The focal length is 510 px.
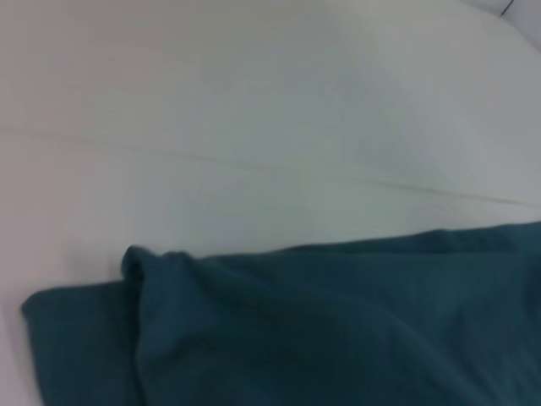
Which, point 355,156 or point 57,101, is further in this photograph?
point 355,156

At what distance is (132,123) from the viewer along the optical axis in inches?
14.66

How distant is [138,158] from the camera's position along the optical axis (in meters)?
0.350

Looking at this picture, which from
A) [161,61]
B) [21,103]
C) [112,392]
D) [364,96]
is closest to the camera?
[112,392]

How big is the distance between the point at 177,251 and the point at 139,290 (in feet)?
0.128

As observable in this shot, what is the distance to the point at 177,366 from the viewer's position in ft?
0.840

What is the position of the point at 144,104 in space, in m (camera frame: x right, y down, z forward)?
(-0.091, -0.078, 0.394)

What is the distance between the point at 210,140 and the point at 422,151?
0.244 metres

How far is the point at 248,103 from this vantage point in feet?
1.499

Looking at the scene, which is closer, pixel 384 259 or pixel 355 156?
pixel 384 259

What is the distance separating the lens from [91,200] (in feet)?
1.013

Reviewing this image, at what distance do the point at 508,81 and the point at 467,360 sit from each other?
2.026 feet

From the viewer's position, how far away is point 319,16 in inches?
26.76

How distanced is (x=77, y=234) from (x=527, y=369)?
1.027ft

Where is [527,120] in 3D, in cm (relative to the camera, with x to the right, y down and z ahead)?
(36.8, -12.0, 73.0)

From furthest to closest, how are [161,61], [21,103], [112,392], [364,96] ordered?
1. [364,96]
2. [161,61]
3. [21,103]
4. [112,392]

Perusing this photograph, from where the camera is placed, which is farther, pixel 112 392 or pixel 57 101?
pixel 57 101

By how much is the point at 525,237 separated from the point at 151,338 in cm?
38.6

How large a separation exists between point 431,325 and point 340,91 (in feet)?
0.937

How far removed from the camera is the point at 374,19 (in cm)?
76.4

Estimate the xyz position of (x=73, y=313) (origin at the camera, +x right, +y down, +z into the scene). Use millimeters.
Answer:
(-94, 53, 255)

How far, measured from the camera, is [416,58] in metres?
0.721

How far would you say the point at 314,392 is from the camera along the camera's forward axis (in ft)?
0.911
